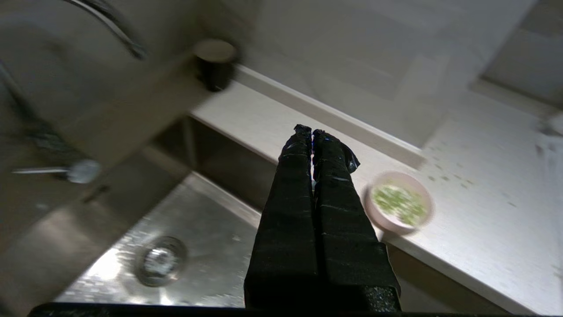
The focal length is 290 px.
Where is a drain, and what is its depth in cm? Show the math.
Location: (161, 258)
Opposite edges: (137, 255), (182, 267)
Apparent size = √((182 - 137)² + (267 - 255)²) = 47 px
Physical size ≈ 10.6 cm
Distance = focal length · physical size / apparent size = 290 · 10.6 / 47 = 65.4 cm
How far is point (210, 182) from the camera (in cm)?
77.9
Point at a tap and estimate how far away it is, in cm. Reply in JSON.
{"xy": [75, 165], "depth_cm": 44.9}
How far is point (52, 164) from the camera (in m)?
0.441
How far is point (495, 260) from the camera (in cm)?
51.6
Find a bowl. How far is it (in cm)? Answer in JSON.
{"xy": [401, 179], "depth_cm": 55.4}
